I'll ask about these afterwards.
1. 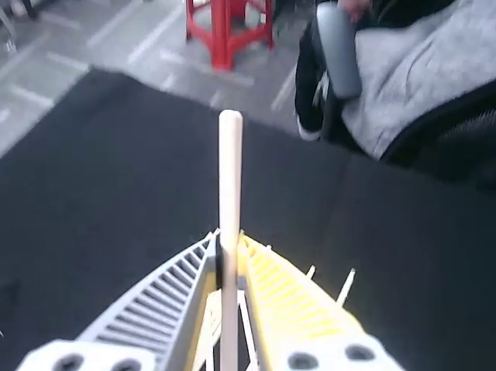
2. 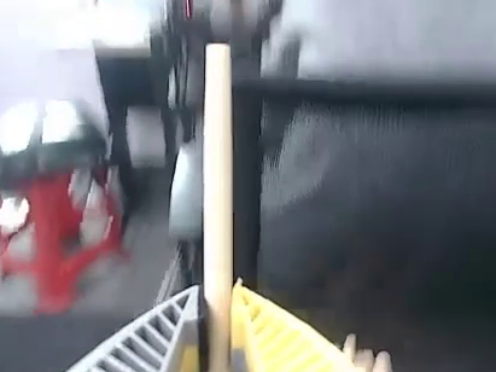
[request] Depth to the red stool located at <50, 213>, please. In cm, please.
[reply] The depth is 148.2 cm.
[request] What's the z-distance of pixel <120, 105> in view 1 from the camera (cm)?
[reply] Pixel <120, 105> in view 1 sits about 48.6 cm away.
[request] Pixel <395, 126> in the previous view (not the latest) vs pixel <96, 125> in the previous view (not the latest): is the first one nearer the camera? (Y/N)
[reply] N.
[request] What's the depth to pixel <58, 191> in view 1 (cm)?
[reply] Around 41.7 cm.
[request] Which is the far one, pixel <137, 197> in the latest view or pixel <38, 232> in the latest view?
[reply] Pixel <137, 197> in the latest view is the farther one.
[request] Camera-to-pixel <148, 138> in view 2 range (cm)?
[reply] Estimated at 200.7 cm.
